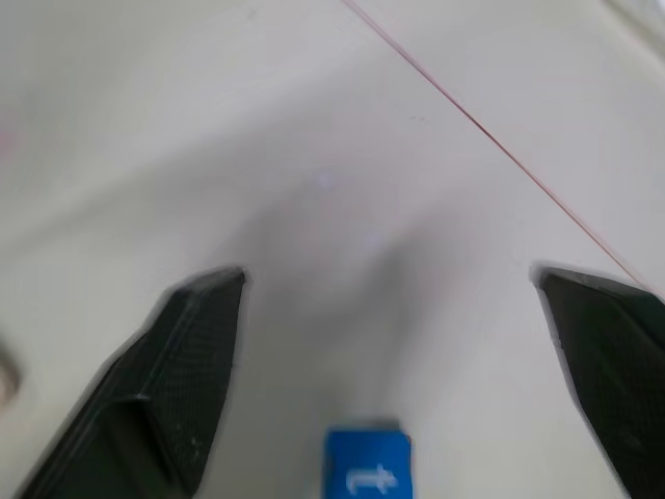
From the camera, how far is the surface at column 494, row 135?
25.5 cm.
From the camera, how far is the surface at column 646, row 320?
6.6 cm.
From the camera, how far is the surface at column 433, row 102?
26.3 cm.
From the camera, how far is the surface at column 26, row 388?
14.9 cm.
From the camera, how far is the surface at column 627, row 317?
6.8 cm.
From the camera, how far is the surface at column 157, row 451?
6.1 cm.
